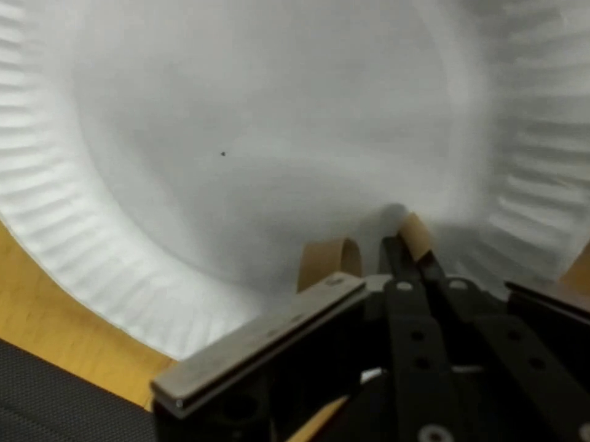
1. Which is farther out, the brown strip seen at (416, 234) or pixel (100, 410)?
The farther one is pixel (100, 410).
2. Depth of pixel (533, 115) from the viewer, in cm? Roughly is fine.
Somewhere near 14 cm.
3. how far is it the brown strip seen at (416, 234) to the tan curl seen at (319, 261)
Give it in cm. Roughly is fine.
approx 4 cm
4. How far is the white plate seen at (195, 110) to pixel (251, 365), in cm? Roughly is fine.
roughly 10 cm
